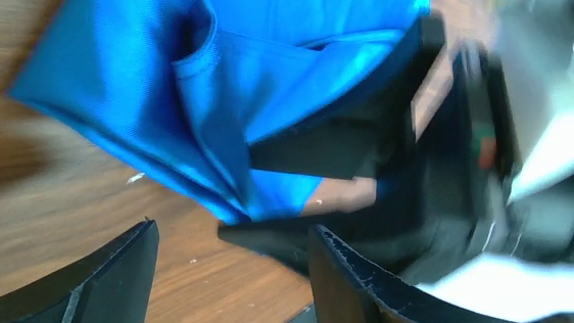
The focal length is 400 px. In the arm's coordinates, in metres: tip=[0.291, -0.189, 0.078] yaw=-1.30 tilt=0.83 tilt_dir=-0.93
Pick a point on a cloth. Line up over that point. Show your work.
Cloth: at (273, 7)
Going straight down, the gripper lands at: (146, 171)
Gap right in the image ≈ 0.092 m
Gap up in the image ≈ 0.056 m
Image right, in the arm's axes = (cos(yaw), sin(yaw)) = (cos(-1.30), sin(-1.30)) = (0.267, -0.964)
Image up, in the arm's axes = (-sin(yaw), cos(yaw)) = (0.964, 0.267)
Move = gap right · image right + gap up · image up = 0.092 · (0.267, -0.964) + 0.056 · (0.964, 0.267) = (0.079, -0.074) m
Goal = tip + move = (0.291, -0.189) + (0.079, -0.074) = (0.370, -0.263) m
Distance to move = √(0.079² + (-0.074)²) = 0.108 m
Lined up before moving (within 0.02 m)? 0.108 ≥ 0.02, so no
